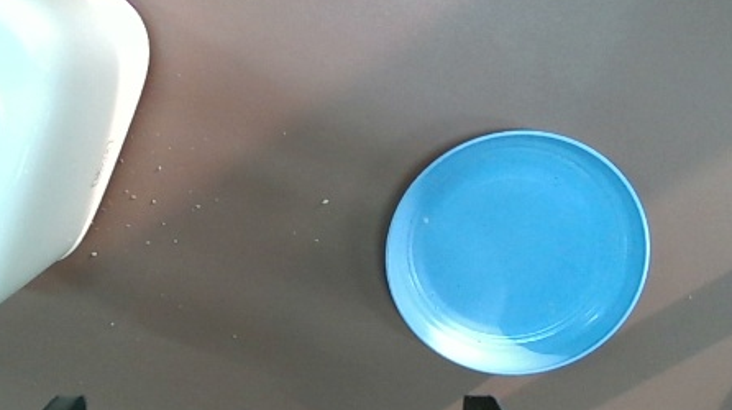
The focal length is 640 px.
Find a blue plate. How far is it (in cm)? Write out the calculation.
Position in the image: (517, 248)
Opposite edges: (384, 252), (649, 252)
Apparent size = 649 − 384 = 265 px
True size ≈ 20.1 cm
Distance = focal length × true size / apparent size = 640 × 20.1 / 265 = 48.5 cm
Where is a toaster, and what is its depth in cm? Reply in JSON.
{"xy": [35, 97], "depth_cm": 33.8}
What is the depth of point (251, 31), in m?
0.482
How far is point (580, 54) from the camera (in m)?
0.473
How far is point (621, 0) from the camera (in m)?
0.463
